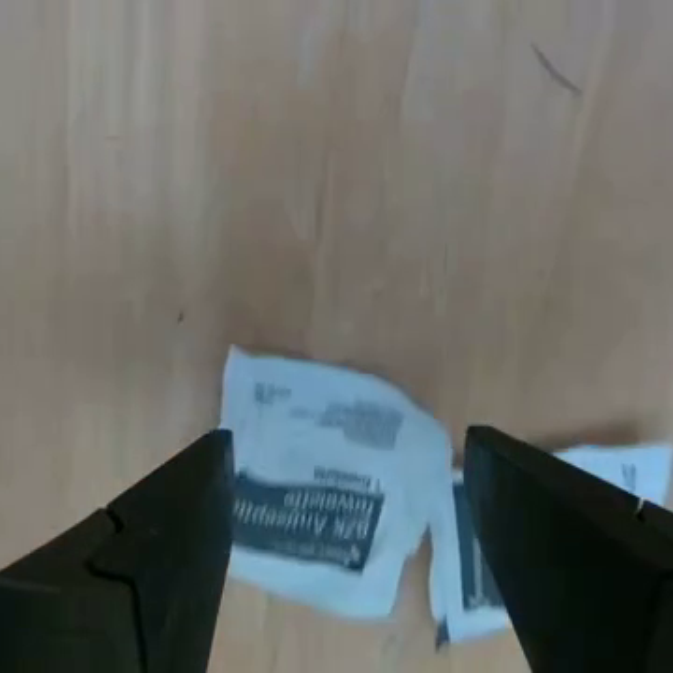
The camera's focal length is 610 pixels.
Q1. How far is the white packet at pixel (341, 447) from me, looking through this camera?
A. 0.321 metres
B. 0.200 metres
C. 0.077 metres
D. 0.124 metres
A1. D

